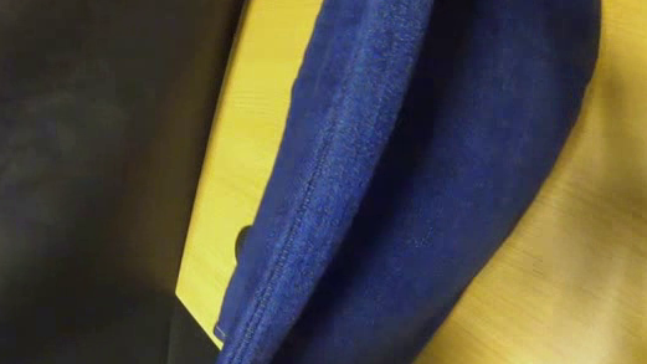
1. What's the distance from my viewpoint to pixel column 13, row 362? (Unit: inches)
12.5 inches
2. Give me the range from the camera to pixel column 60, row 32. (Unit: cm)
31.0 centimetres
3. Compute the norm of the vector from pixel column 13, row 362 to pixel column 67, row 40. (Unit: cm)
43.2 centimetres
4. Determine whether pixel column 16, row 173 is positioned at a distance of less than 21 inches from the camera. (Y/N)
Y
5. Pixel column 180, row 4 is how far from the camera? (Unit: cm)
41.1 centimetres
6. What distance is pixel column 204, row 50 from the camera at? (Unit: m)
0.452 metres
